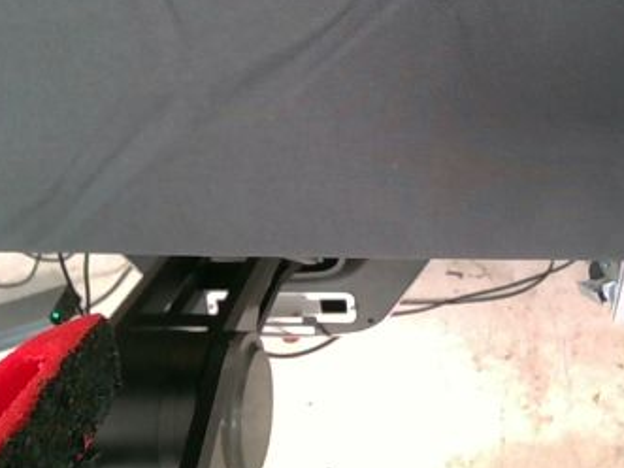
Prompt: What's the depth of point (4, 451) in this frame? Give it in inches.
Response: about 3.1 in

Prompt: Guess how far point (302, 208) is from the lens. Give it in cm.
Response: about 23.6 cm

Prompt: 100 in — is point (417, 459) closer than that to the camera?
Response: yes

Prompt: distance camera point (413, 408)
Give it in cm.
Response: about 180.9 cm

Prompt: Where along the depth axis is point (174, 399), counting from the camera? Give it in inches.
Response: about 21.5 in

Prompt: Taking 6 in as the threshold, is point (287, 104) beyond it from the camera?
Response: yes

